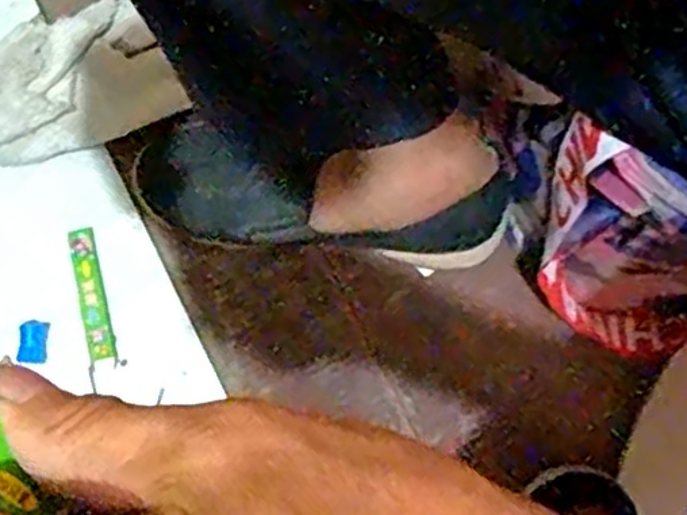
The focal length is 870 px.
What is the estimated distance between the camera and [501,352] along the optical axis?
0.675 metres

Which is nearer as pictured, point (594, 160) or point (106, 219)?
point (594, 160)

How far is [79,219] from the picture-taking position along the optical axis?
64.3cm

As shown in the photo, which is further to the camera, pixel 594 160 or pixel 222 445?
pixel 594 160

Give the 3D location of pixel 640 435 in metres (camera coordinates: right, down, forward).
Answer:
(0.203, 0.124, 0.642)

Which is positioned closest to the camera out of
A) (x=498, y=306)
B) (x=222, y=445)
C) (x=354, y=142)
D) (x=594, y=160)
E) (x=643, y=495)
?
(x=222, y=445)

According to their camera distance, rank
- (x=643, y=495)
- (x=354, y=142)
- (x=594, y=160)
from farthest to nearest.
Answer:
1. (x=643, y=495)
2. (x=354, y=142)
3. (x=594, y=160)

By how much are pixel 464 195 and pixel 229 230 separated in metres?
0.168

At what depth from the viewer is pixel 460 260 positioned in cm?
65.4

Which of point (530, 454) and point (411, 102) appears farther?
point (530, 454)

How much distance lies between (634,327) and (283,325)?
25.6cm

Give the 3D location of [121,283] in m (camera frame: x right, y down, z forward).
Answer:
(-0.167, 0.019, 0.639)

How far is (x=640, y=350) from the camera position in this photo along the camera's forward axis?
0.667m

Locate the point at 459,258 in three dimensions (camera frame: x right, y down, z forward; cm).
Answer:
(8.2, 0.1, 65.4)

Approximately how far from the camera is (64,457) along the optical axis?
0.516ft

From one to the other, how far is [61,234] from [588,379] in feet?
1.326

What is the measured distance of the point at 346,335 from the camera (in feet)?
2.194

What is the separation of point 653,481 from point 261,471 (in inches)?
21.25

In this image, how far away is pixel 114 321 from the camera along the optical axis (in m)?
0.632

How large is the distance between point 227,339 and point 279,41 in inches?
8.91

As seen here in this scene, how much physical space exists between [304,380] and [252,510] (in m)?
0.523

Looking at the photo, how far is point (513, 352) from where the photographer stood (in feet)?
2.215

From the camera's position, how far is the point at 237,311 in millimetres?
655
